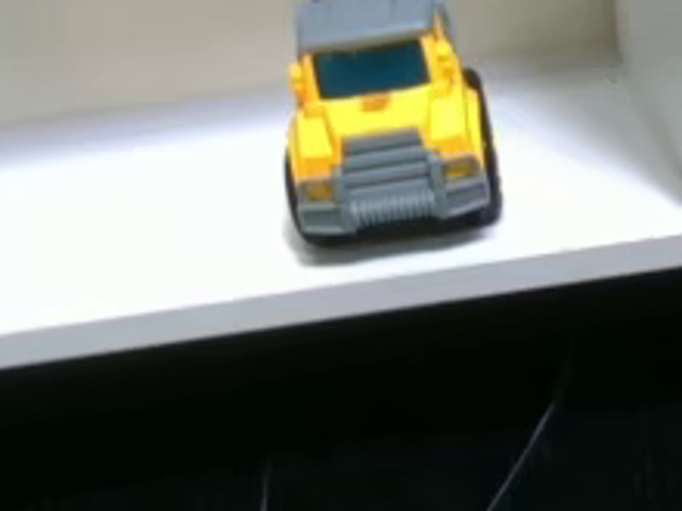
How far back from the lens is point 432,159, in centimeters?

29.1 centimeters

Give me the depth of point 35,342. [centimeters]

32.0 centimeters

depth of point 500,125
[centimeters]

38.6 centimeters

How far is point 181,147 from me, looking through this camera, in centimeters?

43.4 centimeters

